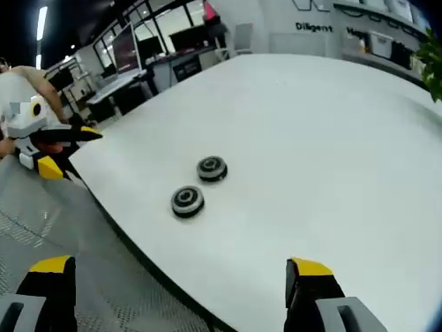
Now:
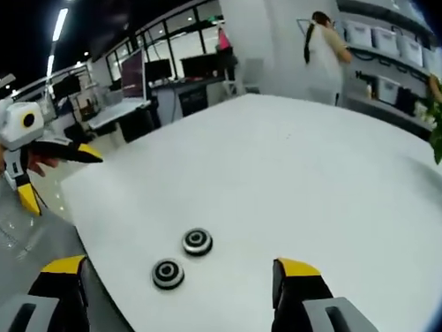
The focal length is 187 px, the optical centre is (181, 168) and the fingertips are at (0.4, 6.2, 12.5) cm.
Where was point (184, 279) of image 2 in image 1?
[204, 203]
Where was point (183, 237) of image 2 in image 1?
[198, 165]
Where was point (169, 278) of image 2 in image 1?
[189, 203]
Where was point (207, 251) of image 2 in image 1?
[222, 175]
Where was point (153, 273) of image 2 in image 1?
[171, 202]
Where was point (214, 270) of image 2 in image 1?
[231, 197]
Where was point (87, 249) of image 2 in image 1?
[101, 201]
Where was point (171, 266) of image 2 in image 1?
[190, 191]
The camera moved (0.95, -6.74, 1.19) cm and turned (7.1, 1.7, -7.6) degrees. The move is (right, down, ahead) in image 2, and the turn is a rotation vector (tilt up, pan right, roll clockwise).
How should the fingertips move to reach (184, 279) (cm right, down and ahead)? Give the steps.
In image 1: (204, 203)
Lens distortion: too large to triangulate
Estimated depth ~ 21.6 cm
Right of the camera ~ 0.4 cm
Down from the camera ~ 14.6 cm
From the fingertips = (right, down, depth) - fingertips = (0.4, 14.6, 21.6) - (0.4, 6.2, 12.5) = (0.0, 8.4, 9.1) cm
Between the fingers? no
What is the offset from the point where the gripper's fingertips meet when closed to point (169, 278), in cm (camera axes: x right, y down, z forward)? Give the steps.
In image 1: (189, 203)
Lens distortion: too large to triangulate
Estimated depth ~ 20.3 cm
Right of the camera ~ -1.4 cm
Down from the camera ~ 13.7 cm
From the fingertips = (right, down, depth) - fingertips = (-1.4, 13.7, 20.3) - (0.4, 6.2, 12.5) = (-1.8, 7.5, 7.8) cm
Between the fingers? no
